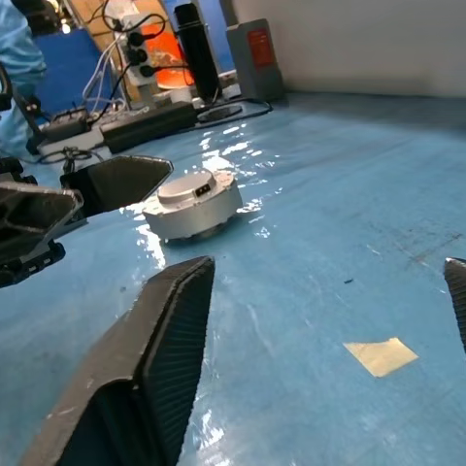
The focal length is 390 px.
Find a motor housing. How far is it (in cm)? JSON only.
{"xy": [193, 204], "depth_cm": 32.4}
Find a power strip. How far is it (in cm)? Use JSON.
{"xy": [137, 55], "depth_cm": 87.5}
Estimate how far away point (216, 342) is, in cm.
23.1
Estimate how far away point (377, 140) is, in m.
0.492
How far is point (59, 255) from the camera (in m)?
0.205
